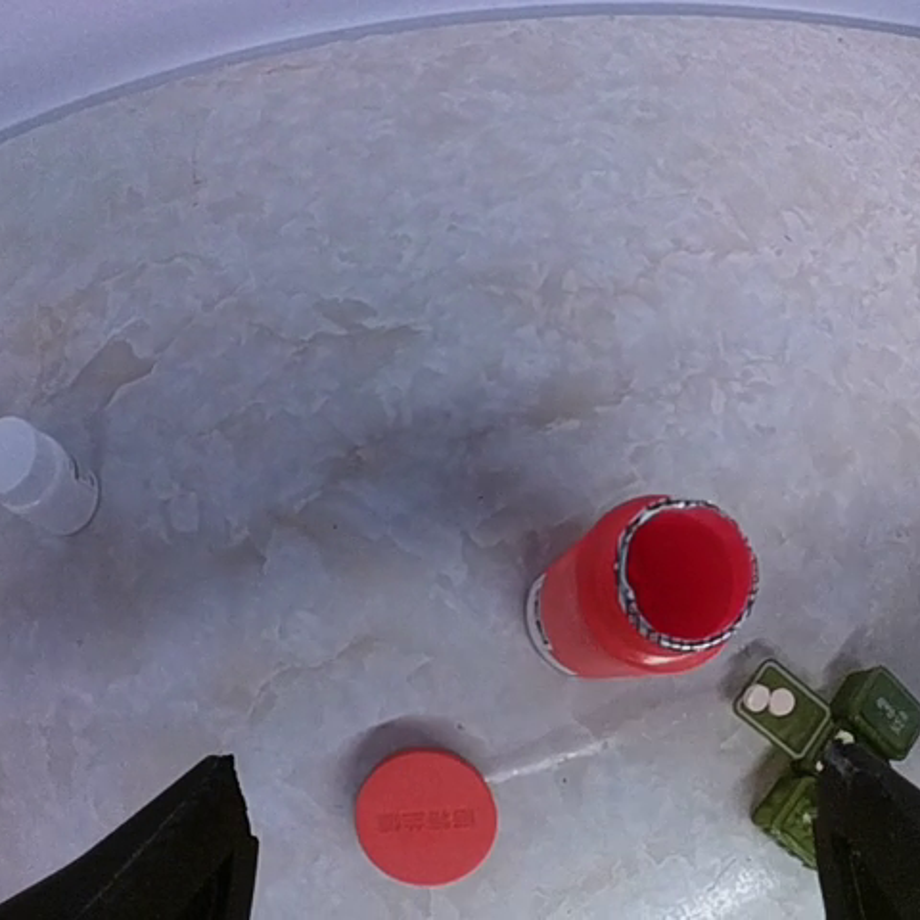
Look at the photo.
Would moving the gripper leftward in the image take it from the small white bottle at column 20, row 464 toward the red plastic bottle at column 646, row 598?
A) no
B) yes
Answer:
A
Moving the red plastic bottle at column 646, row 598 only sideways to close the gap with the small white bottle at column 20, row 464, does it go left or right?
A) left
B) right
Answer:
A
